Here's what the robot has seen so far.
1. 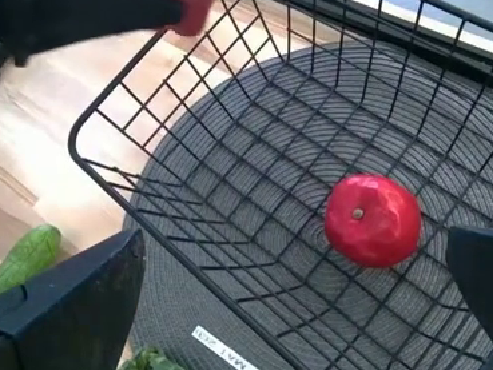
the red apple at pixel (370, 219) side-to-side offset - 0.065m right.
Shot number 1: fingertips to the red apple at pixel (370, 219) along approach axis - 0.168m.
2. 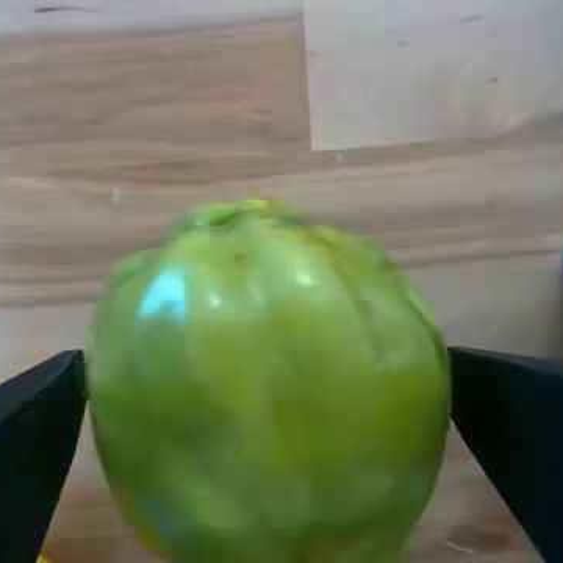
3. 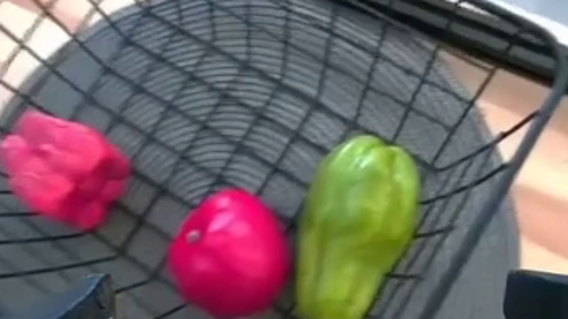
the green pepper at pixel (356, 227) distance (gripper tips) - 0.163m.
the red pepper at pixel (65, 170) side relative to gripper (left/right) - Left.
